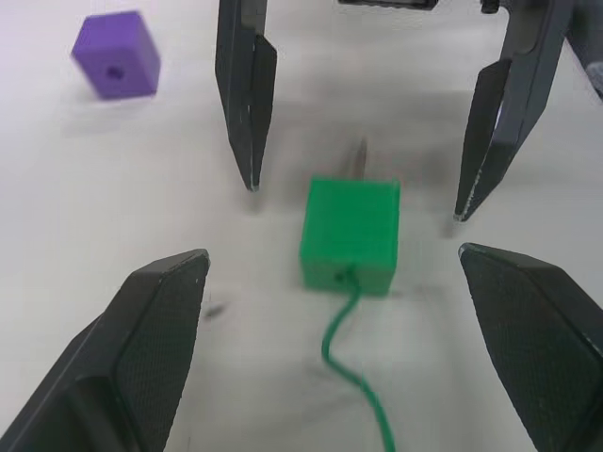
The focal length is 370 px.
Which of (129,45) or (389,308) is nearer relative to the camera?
(389,308)

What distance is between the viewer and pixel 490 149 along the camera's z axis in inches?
4.52

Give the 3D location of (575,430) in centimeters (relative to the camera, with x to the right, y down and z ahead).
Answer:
(4.5, 3.4, 6.1)

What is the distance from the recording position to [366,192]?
12.5 cm

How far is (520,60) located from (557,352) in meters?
0.082

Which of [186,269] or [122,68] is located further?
[122,68]

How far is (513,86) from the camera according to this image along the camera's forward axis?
4.23 inches

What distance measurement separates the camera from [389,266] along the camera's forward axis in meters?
0.111

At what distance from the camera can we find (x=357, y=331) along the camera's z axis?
128mm

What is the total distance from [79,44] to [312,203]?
0.547ft

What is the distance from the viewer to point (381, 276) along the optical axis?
117 millimetres

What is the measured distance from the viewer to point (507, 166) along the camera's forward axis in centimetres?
11.8

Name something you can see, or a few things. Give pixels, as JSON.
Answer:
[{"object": "green lace", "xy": [327, 349]}]

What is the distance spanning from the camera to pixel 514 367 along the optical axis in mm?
77

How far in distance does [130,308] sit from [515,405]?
0.079 m

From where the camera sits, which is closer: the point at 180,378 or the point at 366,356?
the point at 180,378

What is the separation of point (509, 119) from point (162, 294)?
107 millimetres

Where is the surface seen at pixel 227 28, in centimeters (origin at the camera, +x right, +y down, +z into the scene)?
(-2.5, -6.6, 12.4)
